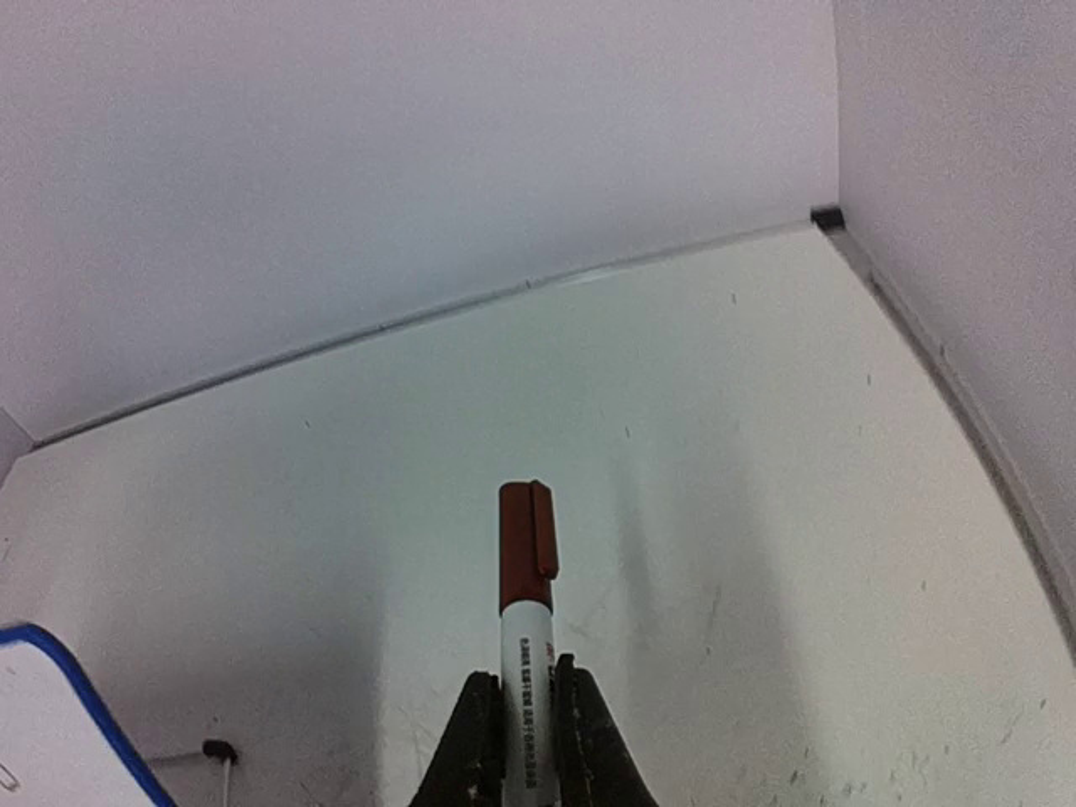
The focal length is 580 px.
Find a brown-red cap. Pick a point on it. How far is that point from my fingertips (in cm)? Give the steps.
Where the fingertips would meet: pixel (537, 694), depth ≈ 9.4 cm
Brown-red cap: pixel (527, 572), depth ≈ 11.5 cm
Forward = object depth − fingertip depth = 11.5 − 9.4 = 2.1 cm
Right of the fingertips ≈ -0.2 cm
Down from the fingertips ≈ -1.7 cm
Total distance = √(forward² + right² + down²) = √(2.1² + (-0.2)² + (-1.7)²) = 2.7 cm
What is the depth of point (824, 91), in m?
0.397
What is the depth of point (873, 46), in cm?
32.8
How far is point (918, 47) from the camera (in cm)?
27.8
